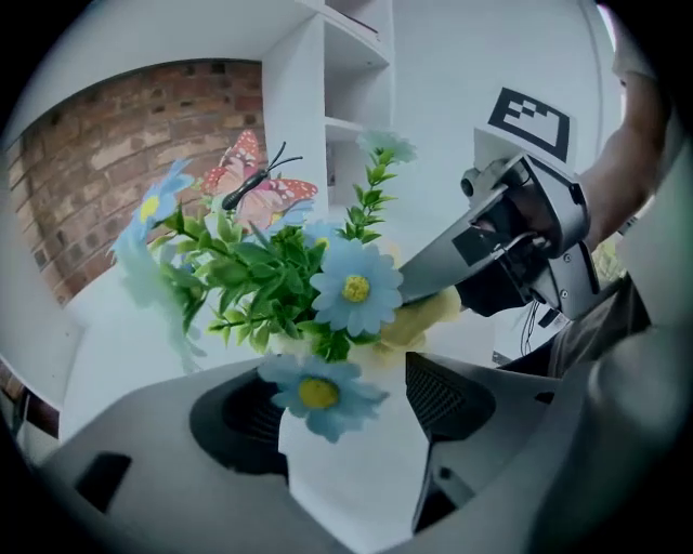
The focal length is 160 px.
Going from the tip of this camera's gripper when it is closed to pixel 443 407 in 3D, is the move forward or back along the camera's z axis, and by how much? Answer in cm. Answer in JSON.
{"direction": "back", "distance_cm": 5.9}

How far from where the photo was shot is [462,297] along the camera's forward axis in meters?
0.13

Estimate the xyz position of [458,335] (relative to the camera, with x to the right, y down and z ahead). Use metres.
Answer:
(0.145, 0.080, 0.182)

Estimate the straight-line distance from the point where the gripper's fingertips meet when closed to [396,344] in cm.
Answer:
3.3

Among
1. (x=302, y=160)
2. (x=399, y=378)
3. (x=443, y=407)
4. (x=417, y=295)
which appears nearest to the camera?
(x=443, y=407)

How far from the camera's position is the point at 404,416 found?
0.382ft

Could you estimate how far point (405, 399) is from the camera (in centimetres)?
12.9

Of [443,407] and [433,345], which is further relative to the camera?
[433,345]

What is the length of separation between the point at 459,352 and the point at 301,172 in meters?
0.45

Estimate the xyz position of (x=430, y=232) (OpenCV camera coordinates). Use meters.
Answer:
(0.253, -0.132, 0.458)

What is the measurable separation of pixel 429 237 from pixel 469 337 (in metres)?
0.32

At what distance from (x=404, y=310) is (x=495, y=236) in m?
0.08

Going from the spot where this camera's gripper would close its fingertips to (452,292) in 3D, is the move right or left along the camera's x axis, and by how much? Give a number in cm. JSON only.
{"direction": "right", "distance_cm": 7.2}

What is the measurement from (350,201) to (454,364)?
0.64 meters

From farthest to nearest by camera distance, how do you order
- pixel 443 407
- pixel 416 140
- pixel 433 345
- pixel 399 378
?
pixel 416 140 > pixel 433 345 > pixel 399 378 > pixel 443 407

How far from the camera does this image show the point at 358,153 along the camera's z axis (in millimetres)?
484

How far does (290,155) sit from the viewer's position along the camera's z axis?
13.00 inches

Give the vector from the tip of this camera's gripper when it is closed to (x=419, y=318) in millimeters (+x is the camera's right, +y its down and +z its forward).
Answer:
(47, -20, 6)

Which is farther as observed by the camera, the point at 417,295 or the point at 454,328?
the point at 454,328

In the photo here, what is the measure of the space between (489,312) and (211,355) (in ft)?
1.02

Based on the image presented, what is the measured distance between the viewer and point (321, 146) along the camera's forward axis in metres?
0.27

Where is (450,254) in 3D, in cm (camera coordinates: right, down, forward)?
(6.3, -1.3, 9.0)

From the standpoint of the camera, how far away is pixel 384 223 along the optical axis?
491 mm

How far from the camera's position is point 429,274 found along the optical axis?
0.332 feet

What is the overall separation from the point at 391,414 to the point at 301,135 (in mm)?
479

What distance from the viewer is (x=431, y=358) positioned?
71 millimetres

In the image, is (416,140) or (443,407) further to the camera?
(416,140)
